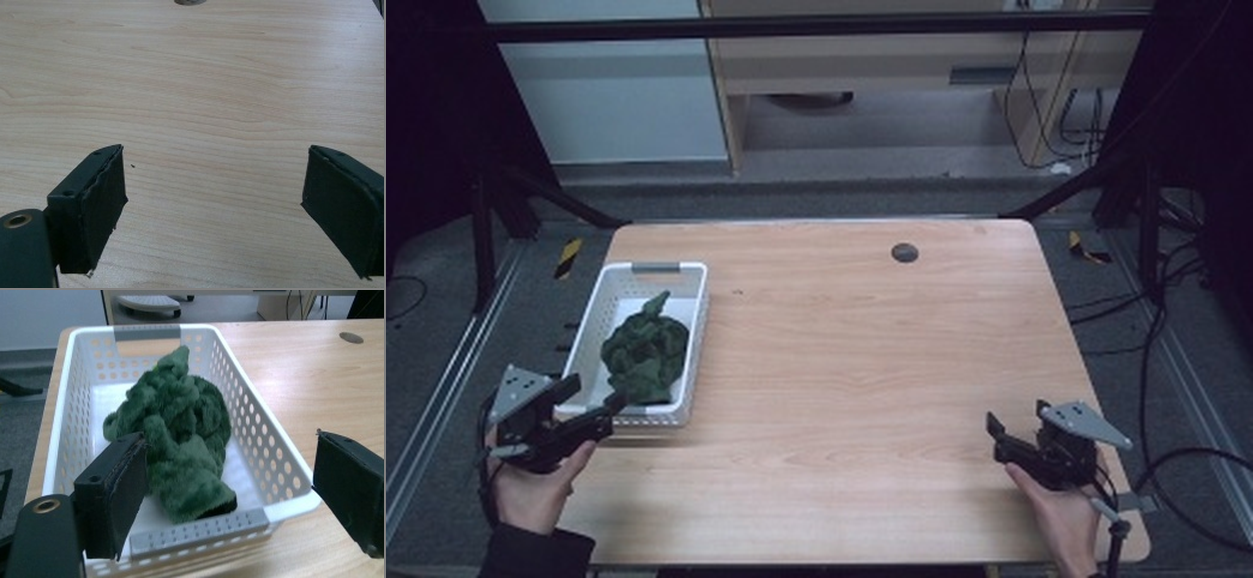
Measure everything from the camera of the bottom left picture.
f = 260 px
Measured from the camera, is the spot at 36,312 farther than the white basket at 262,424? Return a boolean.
true

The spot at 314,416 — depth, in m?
The spot at 314,416 sits about 0.332 meters away.

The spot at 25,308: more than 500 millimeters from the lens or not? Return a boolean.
true

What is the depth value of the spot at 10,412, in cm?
Maybe 114.3 centimeters.

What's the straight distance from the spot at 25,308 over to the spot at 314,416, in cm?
My estimate is 140.5 centimeters.

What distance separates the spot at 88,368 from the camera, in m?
It's 0.322 meters away.

